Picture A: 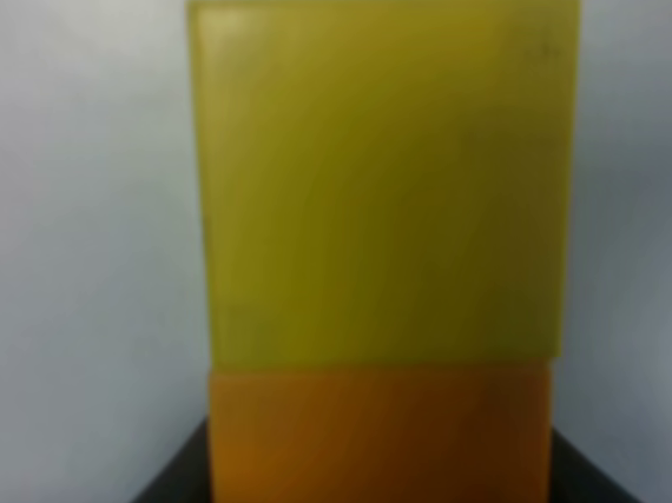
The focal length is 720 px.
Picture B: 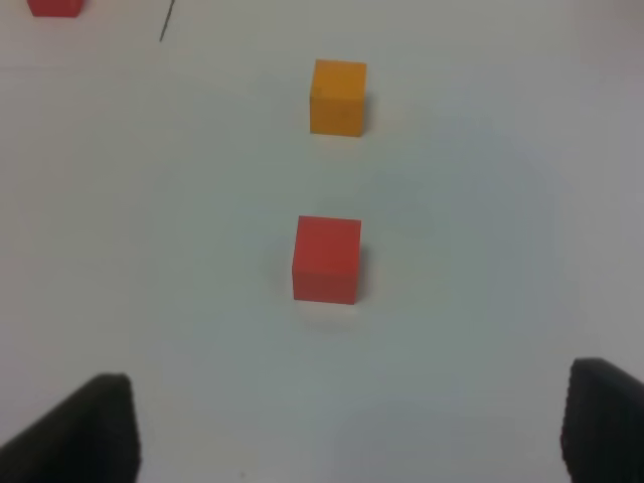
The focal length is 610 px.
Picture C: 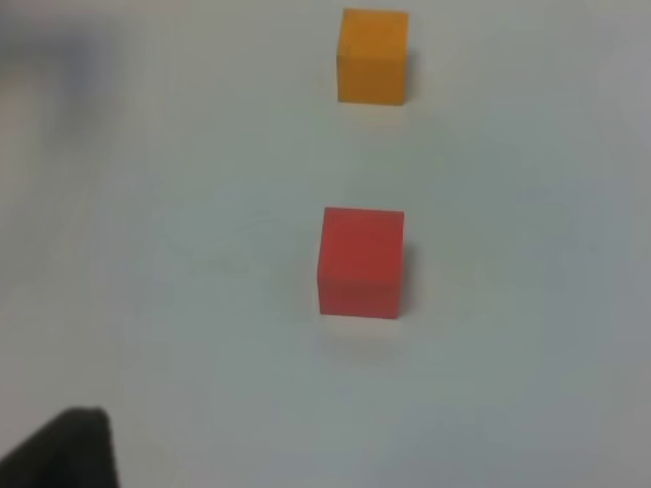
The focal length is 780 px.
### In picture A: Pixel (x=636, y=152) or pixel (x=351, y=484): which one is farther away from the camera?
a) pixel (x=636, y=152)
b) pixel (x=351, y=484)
a) pixel (x=636, y=152)

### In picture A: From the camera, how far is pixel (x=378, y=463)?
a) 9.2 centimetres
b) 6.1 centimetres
a) 9.2 centimetres

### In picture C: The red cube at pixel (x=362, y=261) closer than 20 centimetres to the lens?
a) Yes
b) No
b) No

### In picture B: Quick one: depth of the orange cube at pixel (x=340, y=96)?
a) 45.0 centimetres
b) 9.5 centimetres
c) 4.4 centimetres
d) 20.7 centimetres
a) 45.0 centimetres

